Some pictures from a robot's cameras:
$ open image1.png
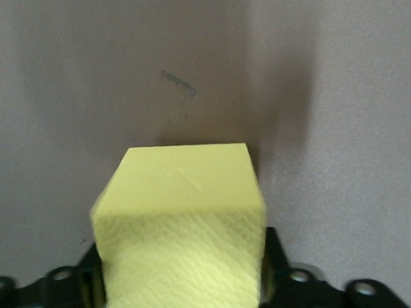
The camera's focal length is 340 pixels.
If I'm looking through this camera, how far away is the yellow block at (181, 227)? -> about 11.9 cm
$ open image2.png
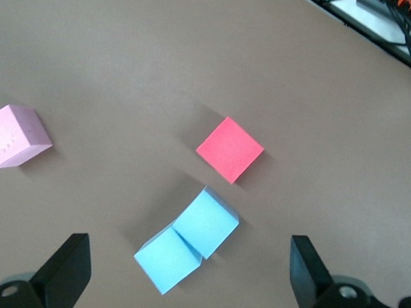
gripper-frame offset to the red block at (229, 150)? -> 3.3 cm right, then 1.0 cm up, then 25.9 cm forward
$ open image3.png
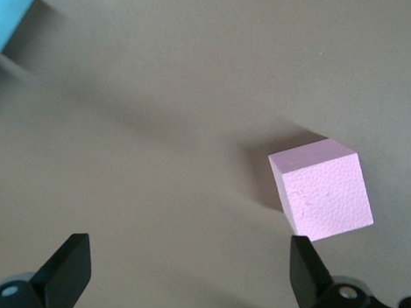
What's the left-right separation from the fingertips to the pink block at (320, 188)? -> 9.3 cm right
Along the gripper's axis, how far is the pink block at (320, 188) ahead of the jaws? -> about 9.3 cm
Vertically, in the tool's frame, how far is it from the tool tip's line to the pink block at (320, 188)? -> 0.7 cm up
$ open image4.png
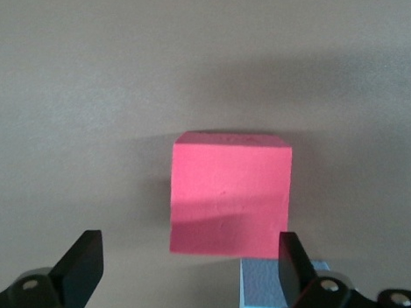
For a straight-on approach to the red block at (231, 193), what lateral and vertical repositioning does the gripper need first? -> 2.0 cm right, then 2.6 cm up
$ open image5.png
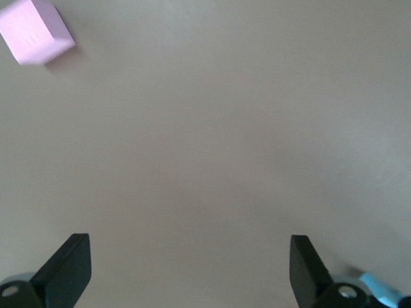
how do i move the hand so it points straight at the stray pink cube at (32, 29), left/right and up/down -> 22.1 cm left, then 16.3 cm up
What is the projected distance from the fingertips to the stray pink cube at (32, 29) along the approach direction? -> about 28.6 cm
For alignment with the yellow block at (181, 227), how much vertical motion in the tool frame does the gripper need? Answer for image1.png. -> 3.1 cm up
